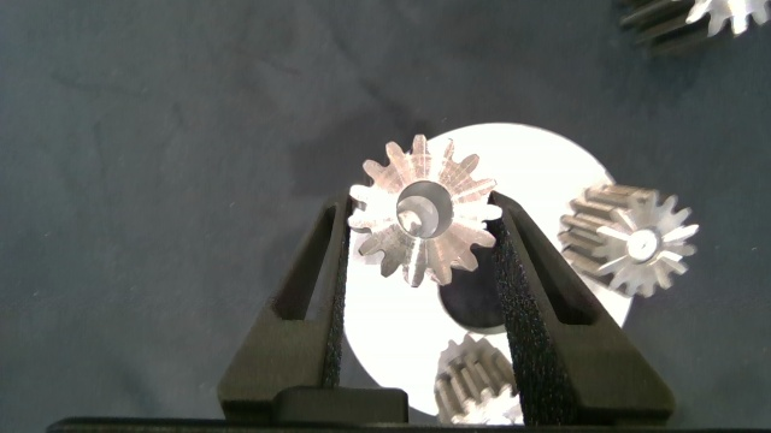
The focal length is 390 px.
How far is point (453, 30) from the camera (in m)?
0.165
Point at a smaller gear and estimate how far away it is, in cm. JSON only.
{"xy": [624, 236], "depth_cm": 15.3}
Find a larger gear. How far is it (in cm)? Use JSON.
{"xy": [424, 212], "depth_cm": 11.0}
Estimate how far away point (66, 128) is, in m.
0.157
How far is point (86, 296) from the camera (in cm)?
16.7
